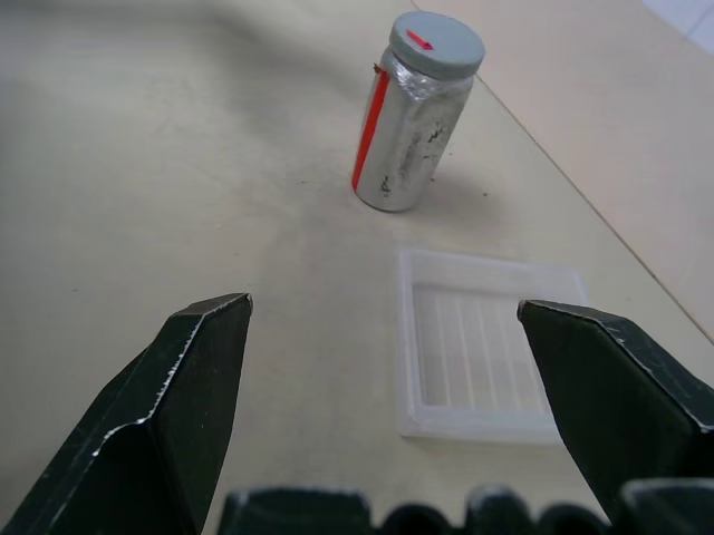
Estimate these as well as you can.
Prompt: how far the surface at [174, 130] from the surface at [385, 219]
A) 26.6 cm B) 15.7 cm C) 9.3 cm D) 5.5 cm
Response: B

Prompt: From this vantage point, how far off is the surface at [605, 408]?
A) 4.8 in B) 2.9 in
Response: B

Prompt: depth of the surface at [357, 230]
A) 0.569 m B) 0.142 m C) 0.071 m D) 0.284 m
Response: D

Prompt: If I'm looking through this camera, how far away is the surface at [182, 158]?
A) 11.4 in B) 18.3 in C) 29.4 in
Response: A

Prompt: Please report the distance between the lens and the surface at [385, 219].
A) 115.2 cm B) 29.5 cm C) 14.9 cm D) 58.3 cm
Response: B

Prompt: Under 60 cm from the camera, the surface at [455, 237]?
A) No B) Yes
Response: B

